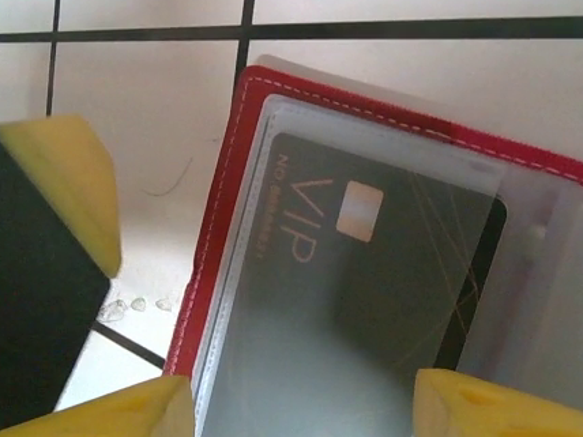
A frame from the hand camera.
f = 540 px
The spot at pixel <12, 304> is 0.066 m above the floor.
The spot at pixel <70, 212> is 0.054 m above the floor.
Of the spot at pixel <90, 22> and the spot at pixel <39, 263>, the spot at pixel <39, 263> is higher.
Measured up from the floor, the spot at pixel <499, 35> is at 0.000 m.
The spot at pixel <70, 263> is 0.055 m above the floor.
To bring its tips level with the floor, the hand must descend 0.031 m.
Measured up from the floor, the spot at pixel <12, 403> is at 0.066 m.
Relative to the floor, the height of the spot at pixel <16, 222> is 0.064 m.
